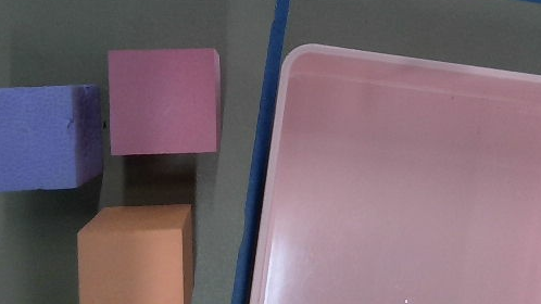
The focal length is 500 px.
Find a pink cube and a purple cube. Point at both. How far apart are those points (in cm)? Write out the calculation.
Pink cube: pixel (164, 89), depth ≈ 28.4 cm
Purple cube: pixel (34, 136), depth ≈ 28.0 cm
Offset across the image ≈ 7.6 cm
Depth offset = 28.4 − 28.0 = 0.4 cm
Straight-line distance = √(offset across the image² + depth offset²) = √(7.6² + 0.4²) = 7.6 cm
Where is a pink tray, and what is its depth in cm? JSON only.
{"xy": [442, 219], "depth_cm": 35.7}
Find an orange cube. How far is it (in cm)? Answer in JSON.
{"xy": [134, 249], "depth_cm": 28.7}
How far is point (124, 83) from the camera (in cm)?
28.2
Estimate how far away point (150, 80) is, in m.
0.283
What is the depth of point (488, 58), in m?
0.359
